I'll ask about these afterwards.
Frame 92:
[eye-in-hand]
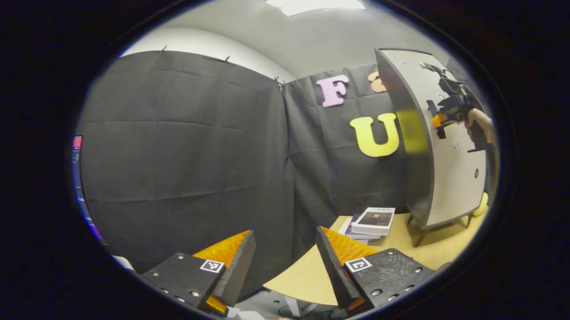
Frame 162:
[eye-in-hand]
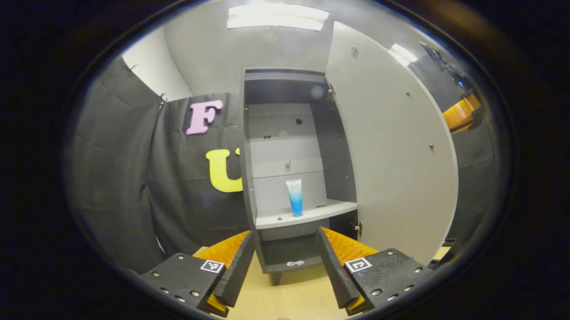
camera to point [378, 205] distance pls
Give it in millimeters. About 344 millimetres
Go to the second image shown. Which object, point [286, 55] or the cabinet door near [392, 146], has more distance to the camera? Point [286, 55]
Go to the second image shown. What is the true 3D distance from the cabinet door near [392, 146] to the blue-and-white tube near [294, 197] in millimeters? About 349 millimetres
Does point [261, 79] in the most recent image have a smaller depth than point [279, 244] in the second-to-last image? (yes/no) Yes
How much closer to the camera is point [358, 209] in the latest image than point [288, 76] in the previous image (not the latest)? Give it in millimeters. 1982 millimetres
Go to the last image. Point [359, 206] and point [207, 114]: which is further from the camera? Point [207, 114]
